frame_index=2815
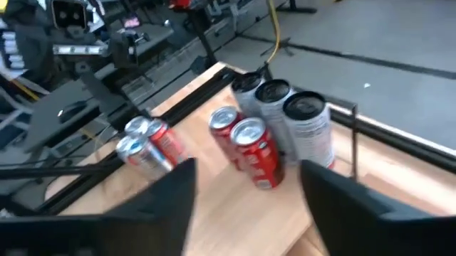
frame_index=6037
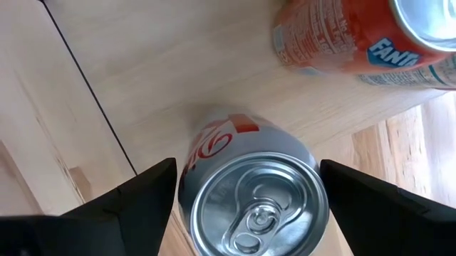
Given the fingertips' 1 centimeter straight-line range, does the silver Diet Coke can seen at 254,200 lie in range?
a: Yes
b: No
b
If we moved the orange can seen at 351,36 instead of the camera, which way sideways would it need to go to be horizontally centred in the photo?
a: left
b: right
a
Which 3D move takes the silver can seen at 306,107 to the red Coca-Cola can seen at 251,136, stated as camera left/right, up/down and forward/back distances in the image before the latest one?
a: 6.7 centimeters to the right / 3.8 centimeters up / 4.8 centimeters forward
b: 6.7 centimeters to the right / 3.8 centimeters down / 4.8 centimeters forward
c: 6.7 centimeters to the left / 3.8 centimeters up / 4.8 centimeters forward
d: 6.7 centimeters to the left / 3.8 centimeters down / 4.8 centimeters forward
d
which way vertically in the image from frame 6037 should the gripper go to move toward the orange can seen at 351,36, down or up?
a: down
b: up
b
